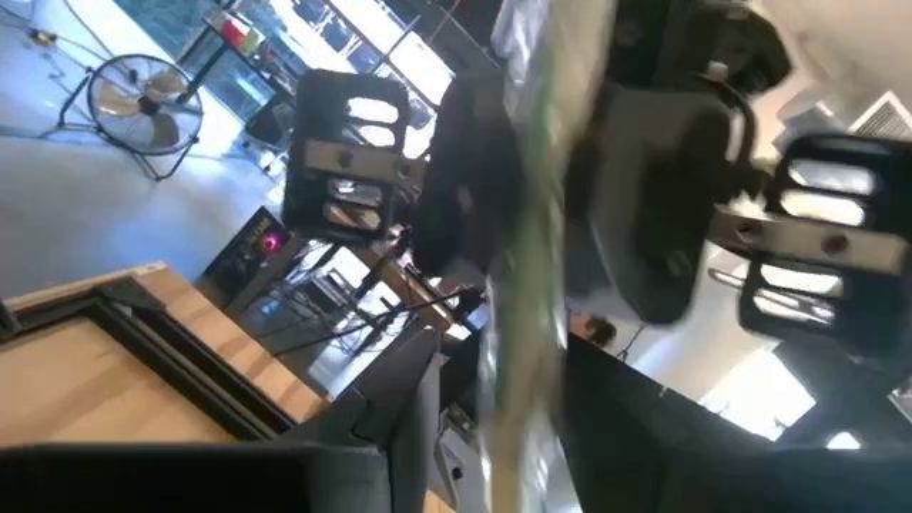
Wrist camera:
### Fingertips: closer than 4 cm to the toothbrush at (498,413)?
Yes.

